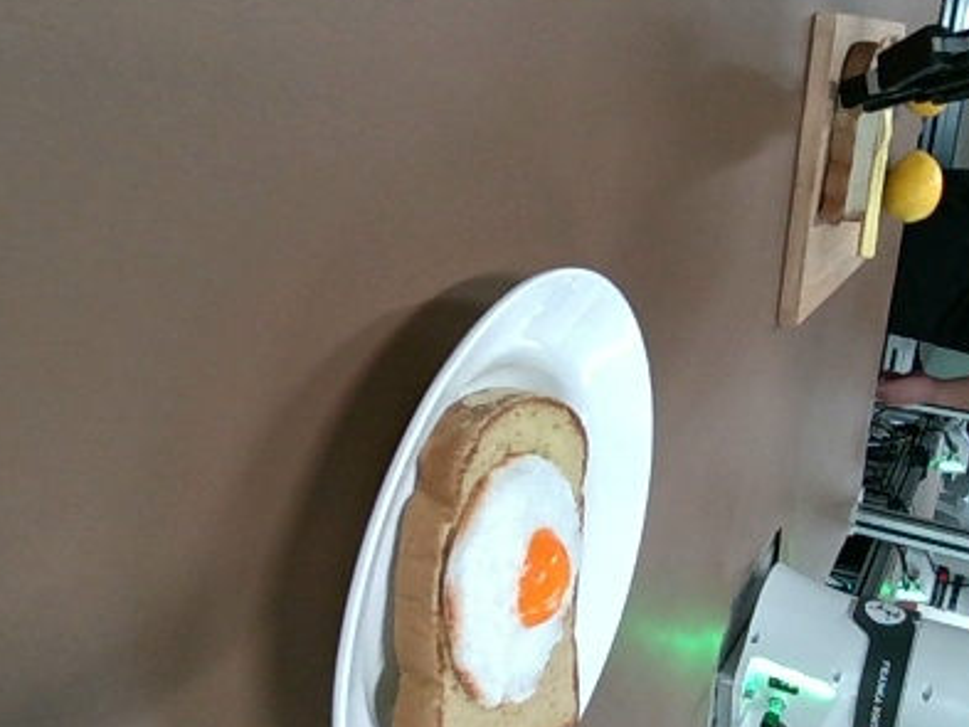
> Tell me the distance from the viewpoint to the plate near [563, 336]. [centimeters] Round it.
About 36 centimeters
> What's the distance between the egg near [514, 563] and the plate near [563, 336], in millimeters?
About 88 millimeters
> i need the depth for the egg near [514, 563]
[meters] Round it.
About 0.33 meters
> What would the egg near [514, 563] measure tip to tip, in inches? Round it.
About 3 inches
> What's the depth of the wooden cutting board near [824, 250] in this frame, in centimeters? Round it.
About 82 centimeters
